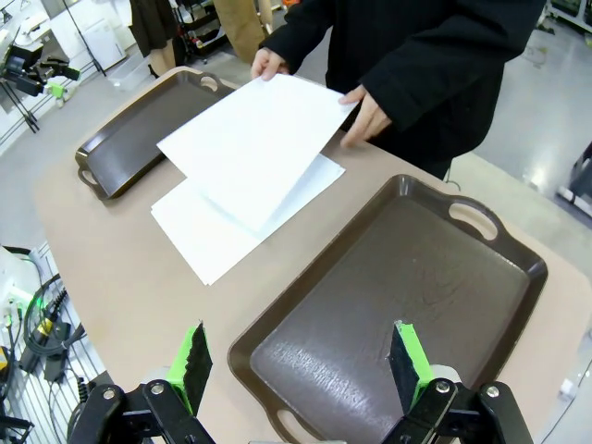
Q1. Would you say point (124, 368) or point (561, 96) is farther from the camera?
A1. point (561, 96)

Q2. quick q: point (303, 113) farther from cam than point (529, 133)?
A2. No.

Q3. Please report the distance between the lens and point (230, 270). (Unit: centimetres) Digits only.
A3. 49.8

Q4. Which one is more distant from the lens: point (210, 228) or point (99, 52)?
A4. point (99, 52)

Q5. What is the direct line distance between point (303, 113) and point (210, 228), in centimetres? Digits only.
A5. 25.2

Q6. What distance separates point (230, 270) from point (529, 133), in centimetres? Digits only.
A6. 211.6

